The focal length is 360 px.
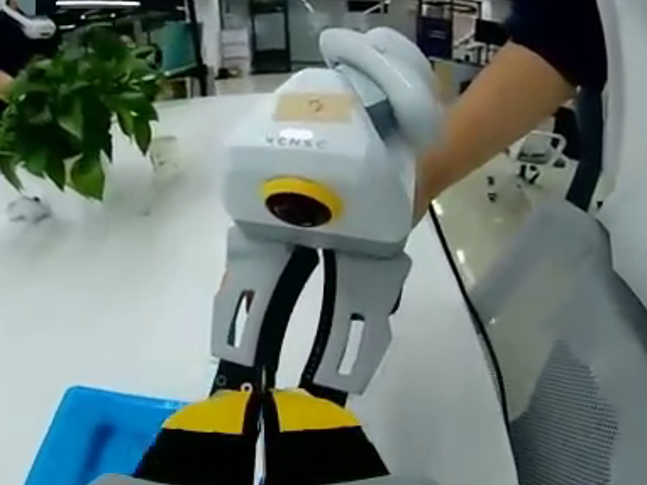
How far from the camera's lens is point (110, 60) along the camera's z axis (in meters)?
0.45

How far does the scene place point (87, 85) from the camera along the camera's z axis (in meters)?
0.39

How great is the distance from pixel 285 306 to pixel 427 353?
0.24 metres

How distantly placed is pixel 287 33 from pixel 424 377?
6.59 metres

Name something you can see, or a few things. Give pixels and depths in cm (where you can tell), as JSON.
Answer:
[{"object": "potted plant", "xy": [55, 112], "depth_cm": 36.9}, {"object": "tweezers", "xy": [263, 479]}]

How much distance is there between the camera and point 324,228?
13.2 cm

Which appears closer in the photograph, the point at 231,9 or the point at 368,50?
the point at 368,50

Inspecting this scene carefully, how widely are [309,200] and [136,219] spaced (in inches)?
21.27

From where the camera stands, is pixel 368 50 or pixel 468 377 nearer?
pixel 368 50

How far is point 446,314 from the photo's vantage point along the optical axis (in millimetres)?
395

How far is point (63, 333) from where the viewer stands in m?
0.33

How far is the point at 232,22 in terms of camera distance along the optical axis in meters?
5.47

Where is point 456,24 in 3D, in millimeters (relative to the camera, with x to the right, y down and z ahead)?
(2505, -3689, 5111)

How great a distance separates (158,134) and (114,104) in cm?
60.5

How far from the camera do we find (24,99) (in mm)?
374

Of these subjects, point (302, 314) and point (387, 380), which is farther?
point (302, 314)

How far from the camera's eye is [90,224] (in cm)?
53.4

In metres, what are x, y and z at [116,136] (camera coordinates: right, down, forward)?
(-0.675, -0.354, 1.000)
